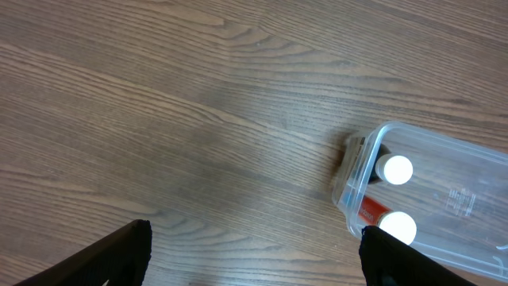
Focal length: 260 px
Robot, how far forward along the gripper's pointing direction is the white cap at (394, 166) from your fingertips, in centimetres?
15.0 cm.
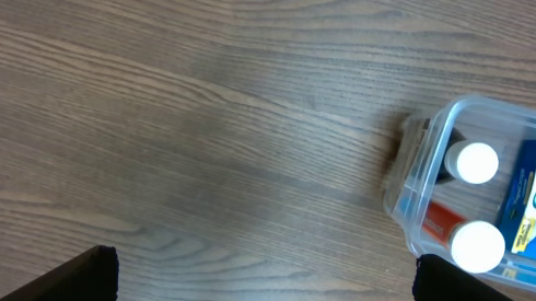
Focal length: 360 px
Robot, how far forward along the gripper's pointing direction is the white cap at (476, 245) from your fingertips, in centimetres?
10.7 cm.
